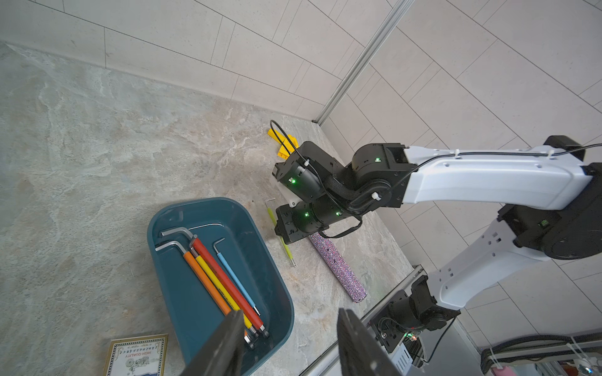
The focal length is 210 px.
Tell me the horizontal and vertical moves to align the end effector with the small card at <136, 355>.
left: 0.180 m and down: 0.174 m
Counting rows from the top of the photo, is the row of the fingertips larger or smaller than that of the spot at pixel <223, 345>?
smaller
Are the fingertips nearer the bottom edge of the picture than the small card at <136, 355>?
no
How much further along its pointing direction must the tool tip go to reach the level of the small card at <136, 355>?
0.075 m
